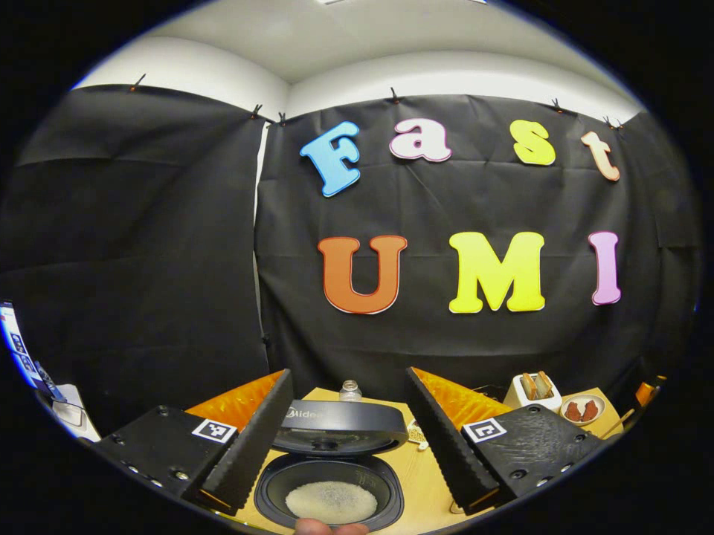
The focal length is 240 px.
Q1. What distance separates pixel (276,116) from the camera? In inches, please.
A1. 36.1 in.

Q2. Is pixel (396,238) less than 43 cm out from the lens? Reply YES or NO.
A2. NO.

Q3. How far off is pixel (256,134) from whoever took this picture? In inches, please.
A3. 33.3 in.

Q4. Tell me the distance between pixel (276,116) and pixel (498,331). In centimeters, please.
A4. 142.1 cm.

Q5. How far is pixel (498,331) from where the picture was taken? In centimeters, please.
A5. 63.5 cm.

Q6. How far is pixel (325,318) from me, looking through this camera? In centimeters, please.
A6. 81.3 cm.

